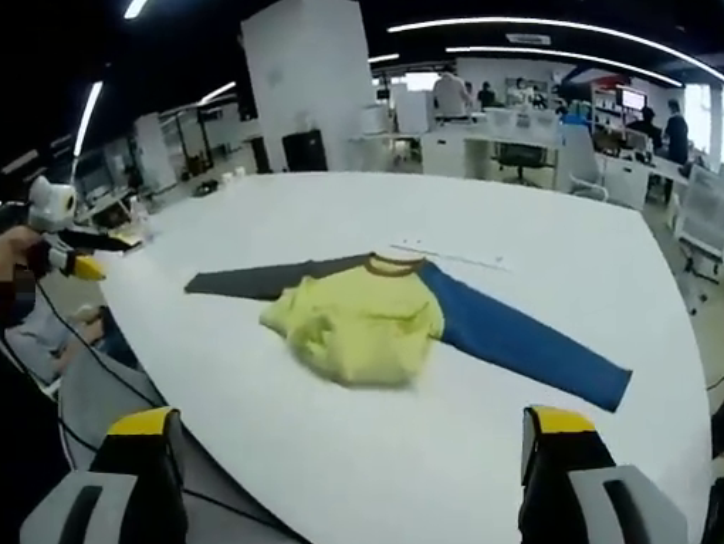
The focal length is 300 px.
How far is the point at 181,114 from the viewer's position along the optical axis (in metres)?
4.709

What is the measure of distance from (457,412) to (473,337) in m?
0.133

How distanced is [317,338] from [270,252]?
42.6 cm

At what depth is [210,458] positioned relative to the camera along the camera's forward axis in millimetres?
305

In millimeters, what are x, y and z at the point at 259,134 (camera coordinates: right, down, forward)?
(-1306, -1784, 3423)

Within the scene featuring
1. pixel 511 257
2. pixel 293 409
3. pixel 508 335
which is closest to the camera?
pixel 293 409

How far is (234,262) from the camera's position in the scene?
76.5 cm

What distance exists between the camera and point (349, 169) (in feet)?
10.590

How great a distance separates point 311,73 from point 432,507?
11.043 feet

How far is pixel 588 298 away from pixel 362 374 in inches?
17.32

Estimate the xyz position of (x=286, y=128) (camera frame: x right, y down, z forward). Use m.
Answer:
(-0.854, -1.648, 3.089)

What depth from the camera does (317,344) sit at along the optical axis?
422mm

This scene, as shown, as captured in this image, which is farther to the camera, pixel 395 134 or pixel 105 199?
pixel 105 199

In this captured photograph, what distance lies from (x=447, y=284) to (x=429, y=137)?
217.5 centimetres

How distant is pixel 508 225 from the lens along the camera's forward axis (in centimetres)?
73.7

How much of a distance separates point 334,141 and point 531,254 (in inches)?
113.24

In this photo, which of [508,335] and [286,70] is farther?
[286,70]

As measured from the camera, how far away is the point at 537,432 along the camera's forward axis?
75 mm

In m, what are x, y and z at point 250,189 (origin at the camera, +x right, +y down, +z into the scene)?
(-0.580, -0.436, 1.461)

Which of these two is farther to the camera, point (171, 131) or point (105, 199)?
point (171, 131)

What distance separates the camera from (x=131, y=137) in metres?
4.090

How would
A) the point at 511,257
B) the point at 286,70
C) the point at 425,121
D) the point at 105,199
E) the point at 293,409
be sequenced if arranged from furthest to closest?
1. the point at 105,199
2. the point at 286,70
3. the point at 425,121
4. the point at 511,257
5. the point at 293,409

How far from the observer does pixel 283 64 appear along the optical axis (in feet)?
8.765
